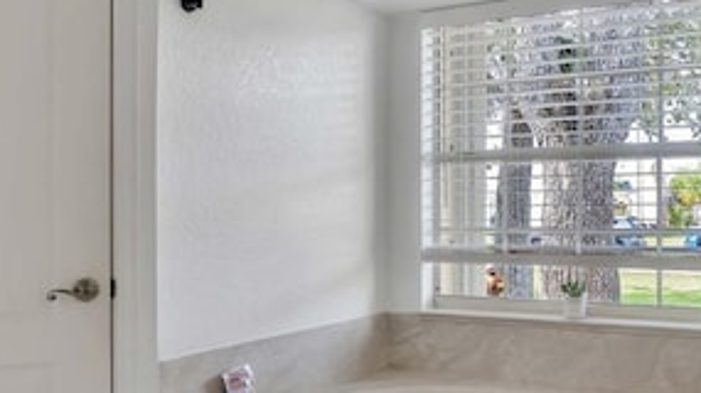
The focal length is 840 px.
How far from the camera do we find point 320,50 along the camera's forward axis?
10.4ft

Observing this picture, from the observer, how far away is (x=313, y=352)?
3074 mm

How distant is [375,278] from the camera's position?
11.3 ft

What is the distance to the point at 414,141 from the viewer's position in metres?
3.44

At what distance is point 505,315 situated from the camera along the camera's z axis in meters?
3.20

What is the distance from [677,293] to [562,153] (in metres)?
0.68

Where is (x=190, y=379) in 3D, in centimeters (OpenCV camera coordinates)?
(-47, 56, 264)

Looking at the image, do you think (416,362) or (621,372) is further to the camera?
(416,362)

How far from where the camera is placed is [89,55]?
2535mm

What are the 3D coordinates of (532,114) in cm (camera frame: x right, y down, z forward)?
(71, -32, 318)

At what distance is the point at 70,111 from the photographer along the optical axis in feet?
8.24

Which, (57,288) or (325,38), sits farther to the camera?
(325,38)

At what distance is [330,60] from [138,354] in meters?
1.31

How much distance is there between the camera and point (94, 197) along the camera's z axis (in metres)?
2.52

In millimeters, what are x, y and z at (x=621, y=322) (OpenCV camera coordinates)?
(974, 457, 2888)

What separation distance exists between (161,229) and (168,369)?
1.36ft

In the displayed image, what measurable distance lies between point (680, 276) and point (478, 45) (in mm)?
1216

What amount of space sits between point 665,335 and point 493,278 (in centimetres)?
78

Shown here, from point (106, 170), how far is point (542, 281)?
160 cm

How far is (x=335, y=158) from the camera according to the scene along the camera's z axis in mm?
3233

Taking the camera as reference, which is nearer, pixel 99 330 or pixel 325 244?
pixel 99 330
